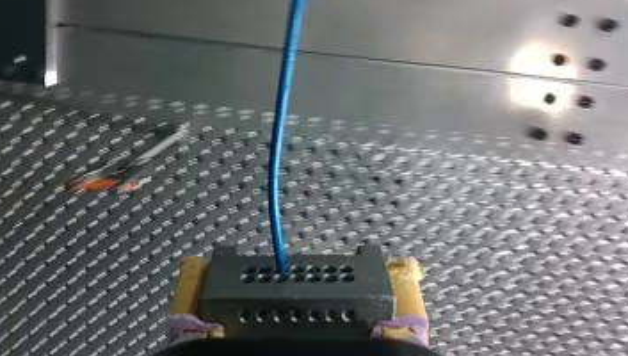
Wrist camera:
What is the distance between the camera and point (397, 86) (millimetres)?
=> 450
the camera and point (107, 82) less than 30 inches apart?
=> Yes.
